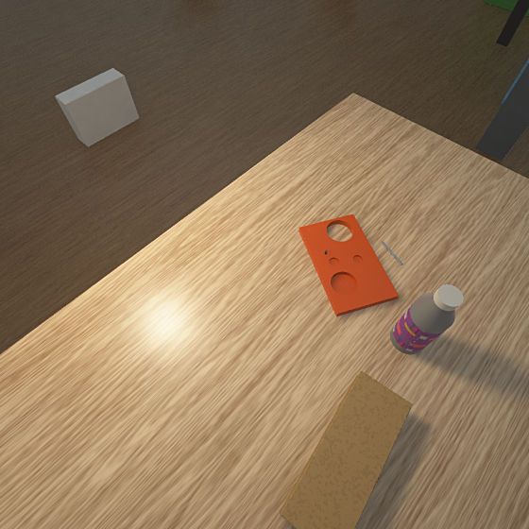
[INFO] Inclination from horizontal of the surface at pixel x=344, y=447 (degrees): 0
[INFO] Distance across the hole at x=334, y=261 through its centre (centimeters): 2
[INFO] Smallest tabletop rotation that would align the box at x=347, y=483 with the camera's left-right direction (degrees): 54
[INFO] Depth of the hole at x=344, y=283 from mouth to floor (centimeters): 1
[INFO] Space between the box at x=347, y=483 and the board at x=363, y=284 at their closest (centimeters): 10
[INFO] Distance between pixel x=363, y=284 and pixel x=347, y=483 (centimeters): 29
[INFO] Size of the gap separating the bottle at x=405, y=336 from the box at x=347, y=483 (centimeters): 7
